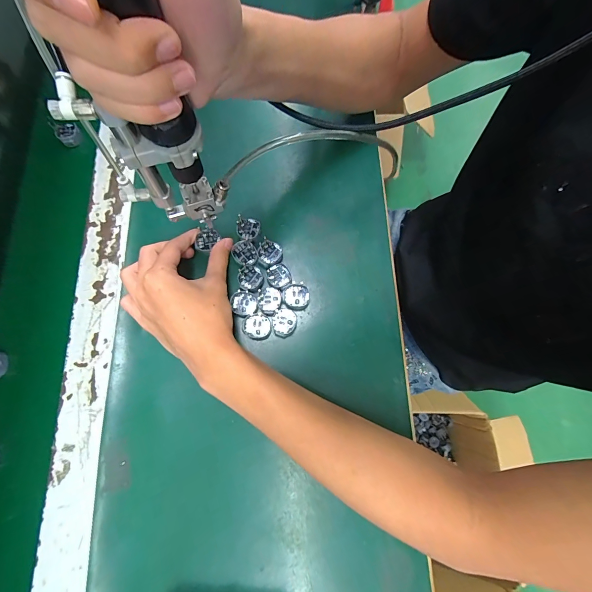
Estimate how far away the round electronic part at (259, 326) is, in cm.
30.4
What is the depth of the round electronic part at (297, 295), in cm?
31.5
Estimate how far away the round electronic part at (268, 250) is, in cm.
32.3
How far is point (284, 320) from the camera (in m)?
0.30
